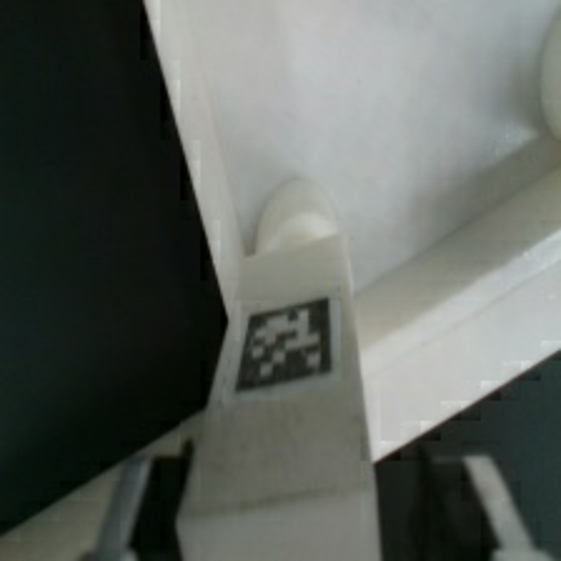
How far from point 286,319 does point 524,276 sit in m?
0.095

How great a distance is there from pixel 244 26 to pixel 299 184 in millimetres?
37

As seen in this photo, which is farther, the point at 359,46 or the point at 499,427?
the point at 499,427

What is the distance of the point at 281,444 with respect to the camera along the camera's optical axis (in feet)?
0.240

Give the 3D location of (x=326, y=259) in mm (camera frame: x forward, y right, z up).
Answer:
(110, 12, 3)

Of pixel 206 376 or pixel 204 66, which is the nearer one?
pixel 204 66

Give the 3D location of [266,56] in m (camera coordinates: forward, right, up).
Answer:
(0.143, -0.006, 0.045)

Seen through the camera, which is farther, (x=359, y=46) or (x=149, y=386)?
(x=149, y=386)

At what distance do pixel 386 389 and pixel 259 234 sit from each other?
0.057 m

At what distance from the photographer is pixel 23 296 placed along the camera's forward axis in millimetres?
156

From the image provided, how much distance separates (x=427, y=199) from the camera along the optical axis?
0.519 ft

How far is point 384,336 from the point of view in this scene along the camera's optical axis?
0.141 m

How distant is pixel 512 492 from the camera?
19.5cm

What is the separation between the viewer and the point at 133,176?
0.149 meters

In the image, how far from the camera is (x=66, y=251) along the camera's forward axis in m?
0.153

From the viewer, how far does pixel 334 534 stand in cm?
6.8
